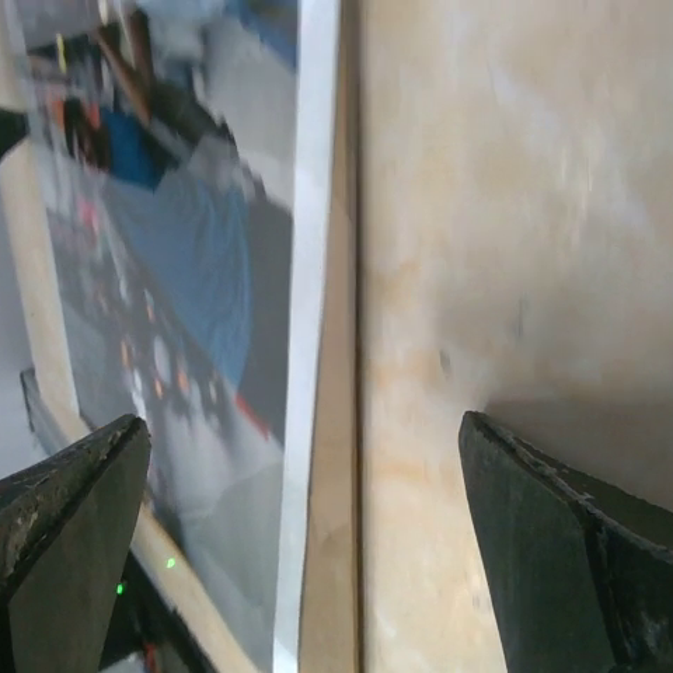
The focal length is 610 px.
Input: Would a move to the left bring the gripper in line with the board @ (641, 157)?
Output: No.
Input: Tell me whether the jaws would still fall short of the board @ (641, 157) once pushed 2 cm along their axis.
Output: No.
